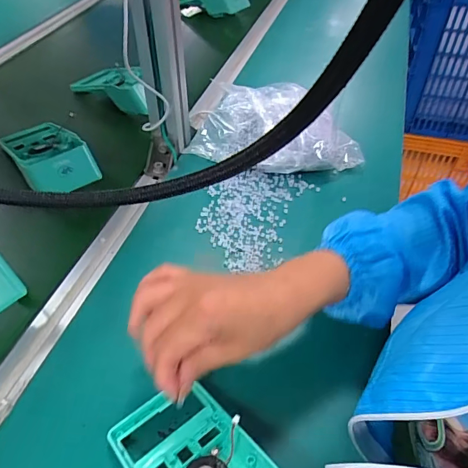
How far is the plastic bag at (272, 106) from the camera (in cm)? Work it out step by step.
Edge pixels: (184, 152), (362, 152)
True span ~ 25.0 cm
Apparent span = 362 - 184 = 178 px
Focal length ~ 410 px
Distance = focal length * true span / apparent span = 410 * 25.0 / 178 = 57.6 cm
